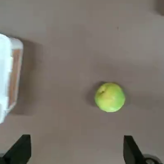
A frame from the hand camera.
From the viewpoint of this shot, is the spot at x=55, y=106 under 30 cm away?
no

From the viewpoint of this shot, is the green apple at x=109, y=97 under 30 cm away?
no

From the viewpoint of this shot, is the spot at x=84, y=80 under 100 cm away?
yes

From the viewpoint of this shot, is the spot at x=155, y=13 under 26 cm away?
no

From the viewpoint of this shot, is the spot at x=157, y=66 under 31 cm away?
no

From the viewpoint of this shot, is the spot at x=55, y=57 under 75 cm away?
yes

